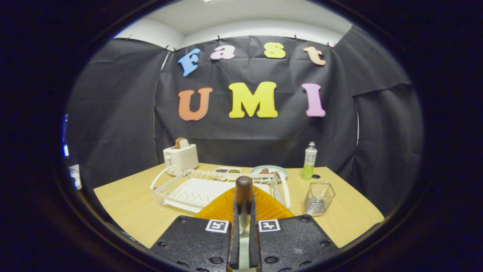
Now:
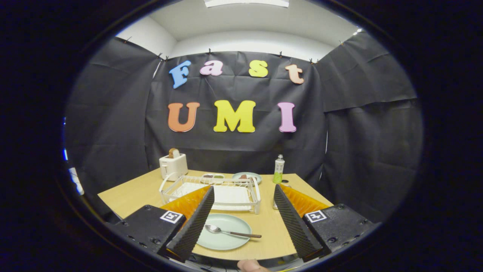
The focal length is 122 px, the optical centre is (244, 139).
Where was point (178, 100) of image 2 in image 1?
[189, 87]
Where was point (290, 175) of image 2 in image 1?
[321, 169]
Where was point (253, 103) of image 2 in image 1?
[273, 84]
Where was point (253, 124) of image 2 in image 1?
[274, 107]
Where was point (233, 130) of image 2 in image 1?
[252, 116]
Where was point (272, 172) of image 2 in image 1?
[301, 165]
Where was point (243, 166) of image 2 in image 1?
[265, 157]
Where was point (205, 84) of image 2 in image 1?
[217, 69]
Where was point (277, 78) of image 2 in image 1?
[296, 59]
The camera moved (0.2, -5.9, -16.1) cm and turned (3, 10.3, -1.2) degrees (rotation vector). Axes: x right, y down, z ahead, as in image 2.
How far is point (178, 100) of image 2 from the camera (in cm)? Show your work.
Match in image 1: (189, 87)
Lens distortion: too large to triangulate
Depth by eye: about 94.9 cm
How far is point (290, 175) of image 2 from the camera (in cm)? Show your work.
Match in image 1: (321, 169)
Lens distortion: too large to triangulate
Depth by eye: about 86.3 cm
